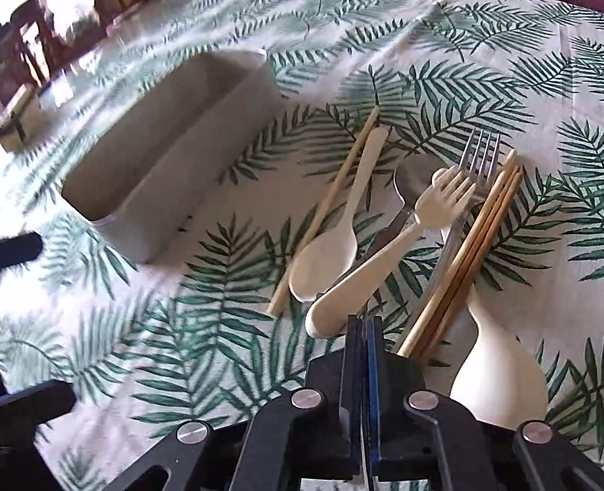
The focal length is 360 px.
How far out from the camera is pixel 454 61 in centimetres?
31.0

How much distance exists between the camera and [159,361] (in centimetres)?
21.6

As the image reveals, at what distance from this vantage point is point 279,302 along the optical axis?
0.700 ft

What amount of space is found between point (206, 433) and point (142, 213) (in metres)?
0.199

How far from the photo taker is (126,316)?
242mm

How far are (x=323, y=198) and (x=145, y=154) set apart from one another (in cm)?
20.8

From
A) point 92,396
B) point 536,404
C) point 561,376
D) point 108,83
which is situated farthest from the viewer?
point 108,83

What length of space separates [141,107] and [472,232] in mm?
317

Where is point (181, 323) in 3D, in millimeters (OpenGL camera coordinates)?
(-80, -50, -226)

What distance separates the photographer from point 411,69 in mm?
315

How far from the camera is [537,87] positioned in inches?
10.32

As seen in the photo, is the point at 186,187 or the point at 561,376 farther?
the point at 186,187

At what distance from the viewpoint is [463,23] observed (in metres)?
0.355

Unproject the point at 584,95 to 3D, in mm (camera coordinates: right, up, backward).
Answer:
(260, 144, -243)

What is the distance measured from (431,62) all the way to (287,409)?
351 mm

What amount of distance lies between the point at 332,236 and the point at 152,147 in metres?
0.233

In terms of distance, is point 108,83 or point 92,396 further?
point 108,83

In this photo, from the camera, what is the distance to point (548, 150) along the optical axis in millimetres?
222

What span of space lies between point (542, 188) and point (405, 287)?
0.401 ft

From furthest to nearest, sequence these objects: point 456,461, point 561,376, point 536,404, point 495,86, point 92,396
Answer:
point 495,86 > point 92,396 > point 561,376 > point 536,404 > point 456,461

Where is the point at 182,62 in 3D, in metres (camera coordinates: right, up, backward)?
(-0.132, 0.189, -0.334)

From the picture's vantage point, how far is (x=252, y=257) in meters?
0.239
